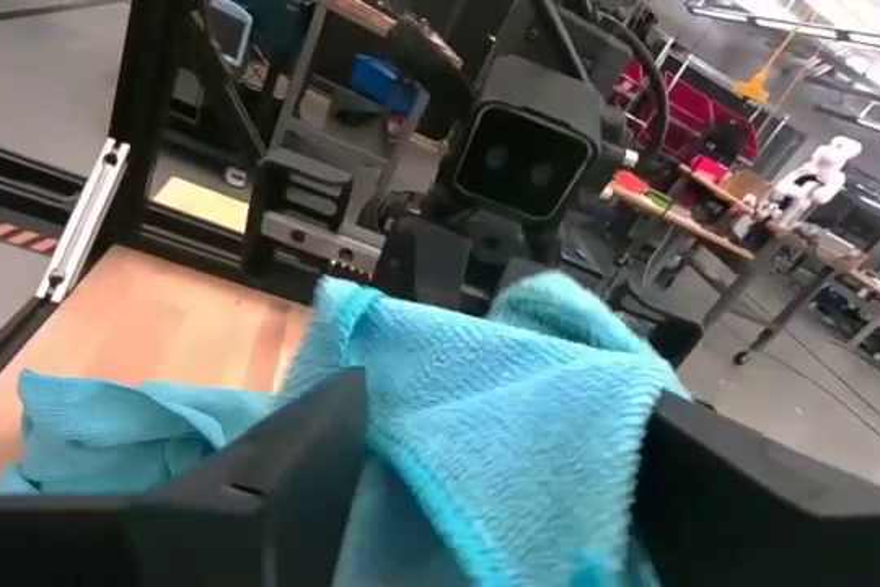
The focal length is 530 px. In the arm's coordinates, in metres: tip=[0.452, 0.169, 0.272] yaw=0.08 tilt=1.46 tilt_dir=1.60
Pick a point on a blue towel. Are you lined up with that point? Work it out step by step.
Blue towel: pixel (515, 393)
Where the gripper would land, going straight down: below the image
Offset right in the image: about 0.000 m
Offset up in the image: about -0.014 m (measured in the arm's xy plane; from this camera angle, the point appears above the landing spot)
Image right, in the arm's axes = (cos(yaw), sin(yaw)) = (cos(0.08), sin(0.08)) = (0.997, 0.080)
Image up, in the arm's axes = (-sin(yaw), cos(yaw)) = (-0.080, 0.997)
Move = offset right * image right + offset up * image up = 0.000 * (0.997, 0.080) + (-0.014) * (-0.080, 0.997) = (0.001, -0.014) m
Target = tip + move = (0.452, 0.169) + (0.001, -0.014) = (0.453, 0.155) m
Distance to move = sqrt(0.001^2 + (-0.014)^2) = 0.014 m
Lined up (within 0.02 m)? 0.014 < 0.02, so yes
